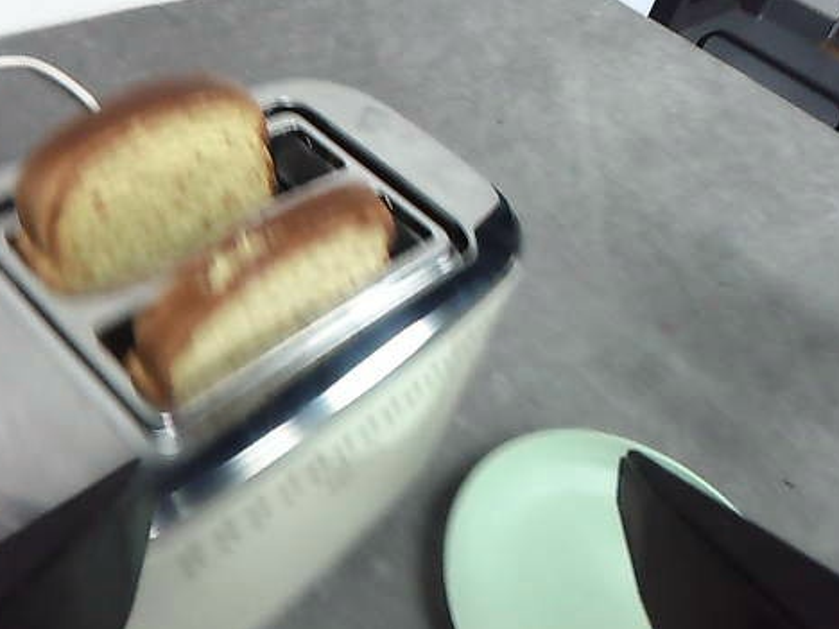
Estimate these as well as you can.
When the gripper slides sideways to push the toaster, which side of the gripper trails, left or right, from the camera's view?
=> Right
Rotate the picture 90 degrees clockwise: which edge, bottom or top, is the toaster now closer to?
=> Top
